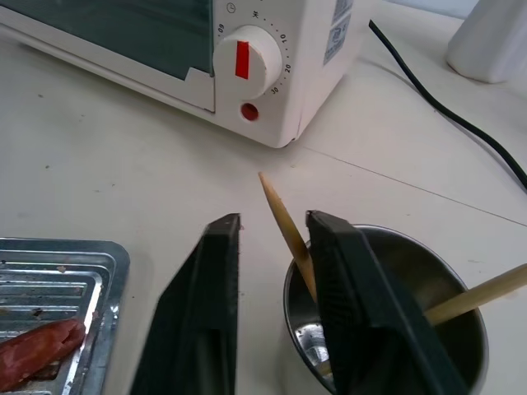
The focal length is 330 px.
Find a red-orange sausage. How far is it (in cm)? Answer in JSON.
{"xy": [30, 351], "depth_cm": 14.6}
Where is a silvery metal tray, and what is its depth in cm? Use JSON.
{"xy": [53, 280], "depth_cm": 18.0}
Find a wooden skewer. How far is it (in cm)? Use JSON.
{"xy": [291, 234], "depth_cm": 11.2}
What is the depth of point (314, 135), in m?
0.289
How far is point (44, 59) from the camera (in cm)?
33.5
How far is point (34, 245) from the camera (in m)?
0.191
